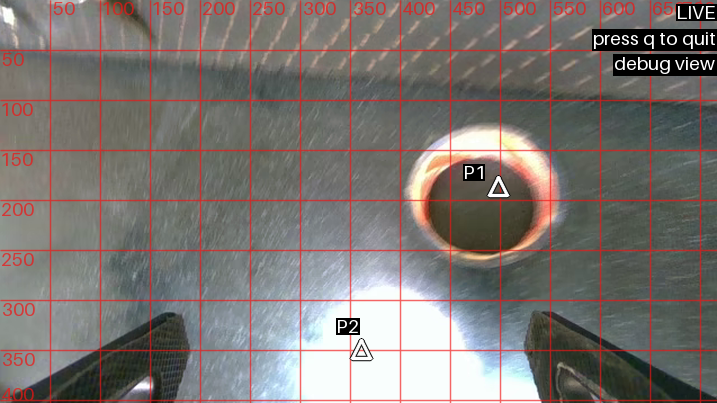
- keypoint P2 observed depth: 27.6 cm
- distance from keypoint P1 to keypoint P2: 15.8 cm
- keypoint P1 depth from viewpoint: 27.0 cm
